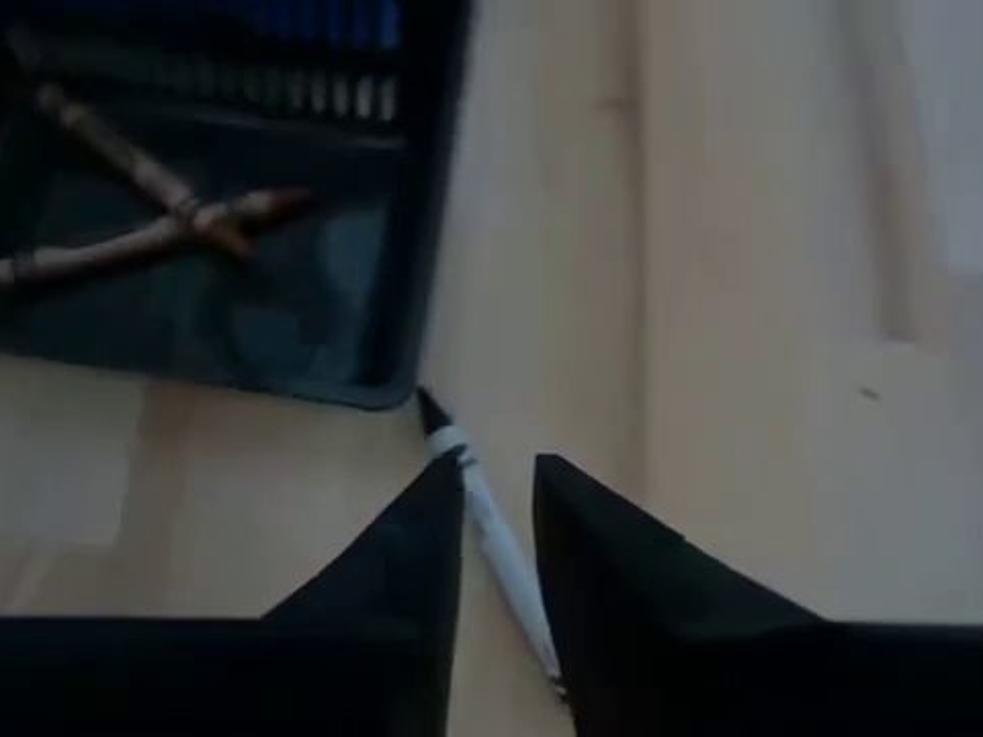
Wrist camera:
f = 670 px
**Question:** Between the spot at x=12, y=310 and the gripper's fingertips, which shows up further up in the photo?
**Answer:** the spot at x=12, y=310

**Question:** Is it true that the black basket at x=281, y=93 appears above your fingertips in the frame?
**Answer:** yes

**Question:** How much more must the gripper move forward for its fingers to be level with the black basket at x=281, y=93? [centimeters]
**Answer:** 11.7 centimeters

